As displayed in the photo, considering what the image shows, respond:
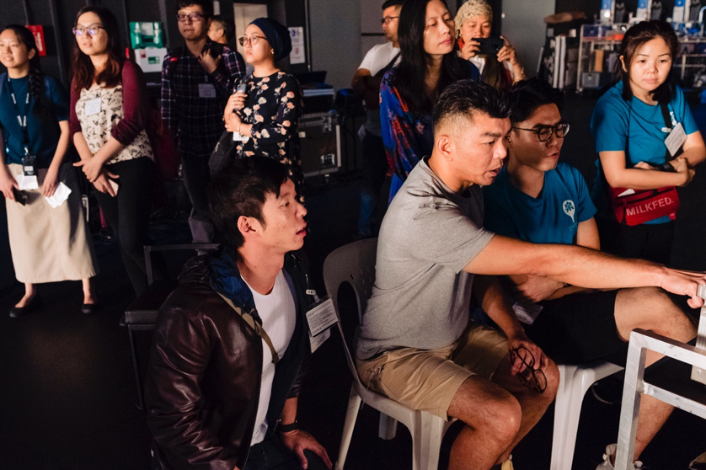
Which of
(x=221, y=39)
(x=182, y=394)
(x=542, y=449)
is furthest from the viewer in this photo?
(x=221, y=39)

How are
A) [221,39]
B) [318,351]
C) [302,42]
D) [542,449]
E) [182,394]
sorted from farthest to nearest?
[302,42] → [221,39] → [318,351] → [542,449] → [182,394]

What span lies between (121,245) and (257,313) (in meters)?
1.62

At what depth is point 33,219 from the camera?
3.08 metres

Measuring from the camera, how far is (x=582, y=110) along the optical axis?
10.8 metres

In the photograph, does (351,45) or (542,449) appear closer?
(542,449)

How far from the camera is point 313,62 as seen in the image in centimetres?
831

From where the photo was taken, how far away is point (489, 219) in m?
1.93

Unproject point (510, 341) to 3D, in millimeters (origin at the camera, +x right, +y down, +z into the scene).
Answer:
(427, 290, 1667)

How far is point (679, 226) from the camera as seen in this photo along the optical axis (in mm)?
4480

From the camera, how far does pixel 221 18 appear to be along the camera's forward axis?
359cm

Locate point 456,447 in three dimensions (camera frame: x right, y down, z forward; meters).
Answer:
(0.26, 0.53, 1.54)

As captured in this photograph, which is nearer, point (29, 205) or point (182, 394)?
point (182, 394)

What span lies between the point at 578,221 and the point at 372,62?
6.92 ft

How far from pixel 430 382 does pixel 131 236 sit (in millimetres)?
1700

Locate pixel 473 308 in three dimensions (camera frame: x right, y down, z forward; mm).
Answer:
(416, 254, 2108)

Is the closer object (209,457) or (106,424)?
(209,457)

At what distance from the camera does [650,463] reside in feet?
6.46

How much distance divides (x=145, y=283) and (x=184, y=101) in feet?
3.28

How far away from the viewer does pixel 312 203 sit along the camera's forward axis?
17.2ft

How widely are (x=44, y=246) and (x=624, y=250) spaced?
2731 mm

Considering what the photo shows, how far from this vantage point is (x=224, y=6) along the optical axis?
22.8 ft

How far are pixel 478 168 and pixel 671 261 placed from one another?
2.70 meters
